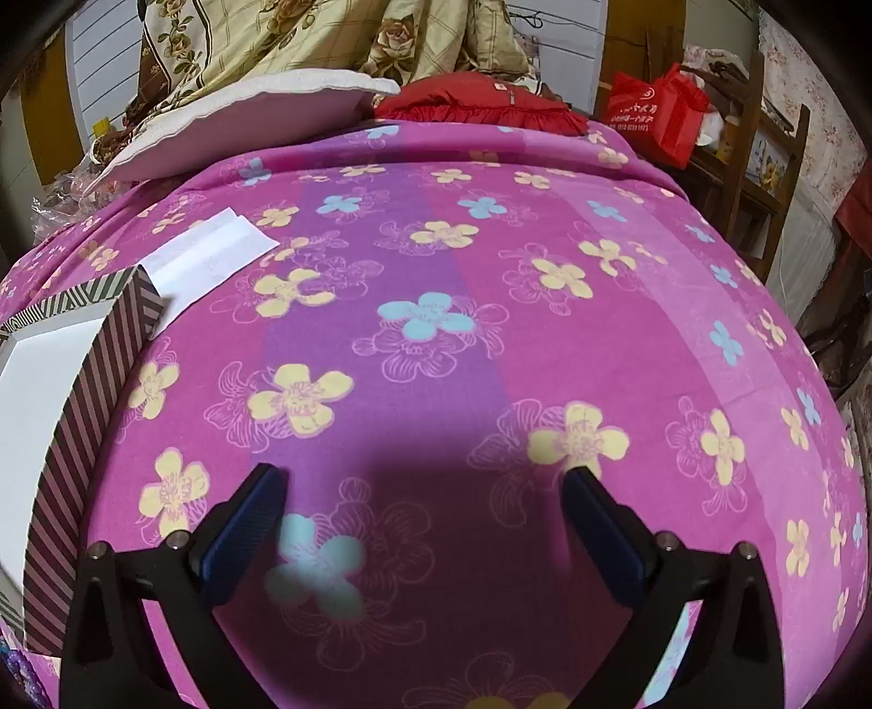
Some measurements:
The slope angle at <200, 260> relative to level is 4°.
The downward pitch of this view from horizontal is 51°.
